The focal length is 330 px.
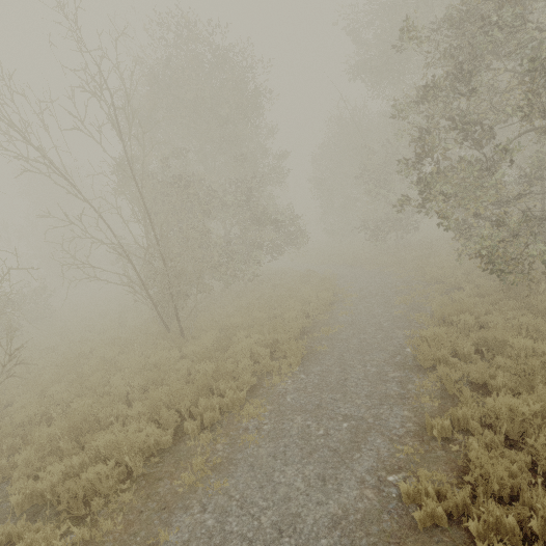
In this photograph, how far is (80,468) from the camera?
18.5 ft

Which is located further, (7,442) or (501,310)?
(501,310)

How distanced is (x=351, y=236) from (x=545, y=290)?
102 feet

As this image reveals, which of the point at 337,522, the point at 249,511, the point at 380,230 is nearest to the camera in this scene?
the point at 337,522

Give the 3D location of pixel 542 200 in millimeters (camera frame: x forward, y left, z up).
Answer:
(13784, -10565, 2780)

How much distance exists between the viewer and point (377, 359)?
8455 mm

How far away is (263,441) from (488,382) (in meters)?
4.43

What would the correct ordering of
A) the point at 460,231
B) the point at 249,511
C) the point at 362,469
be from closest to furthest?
the point at 249,511 < the point at 362,469 < the point at 460,231

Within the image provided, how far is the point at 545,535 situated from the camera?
353 centimetres

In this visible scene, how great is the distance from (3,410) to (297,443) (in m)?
8.10

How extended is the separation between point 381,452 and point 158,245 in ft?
31.2

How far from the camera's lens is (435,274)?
1505 centimetres

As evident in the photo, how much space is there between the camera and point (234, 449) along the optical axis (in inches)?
229

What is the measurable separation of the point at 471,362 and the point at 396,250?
49.7ft

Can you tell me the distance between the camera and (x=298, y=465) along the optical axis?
5.18 m

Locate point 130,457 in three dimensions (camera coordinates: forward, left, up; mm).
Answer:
(5760, 2617, -3381)

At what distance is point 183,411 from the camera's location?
22.1ft

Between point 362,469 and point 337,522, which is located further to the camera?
point 362,469

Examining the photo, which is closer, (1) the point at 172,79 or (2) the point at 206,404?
(2) the point at 206,404

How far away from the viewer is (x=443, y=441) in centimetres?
523

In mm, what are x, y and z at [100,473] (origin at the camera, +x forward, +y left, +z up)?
(5220, 2893, -3364)

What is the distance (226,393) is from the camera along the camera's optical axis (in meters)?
7.30

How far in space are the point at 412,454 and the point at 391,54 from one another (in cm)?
1964
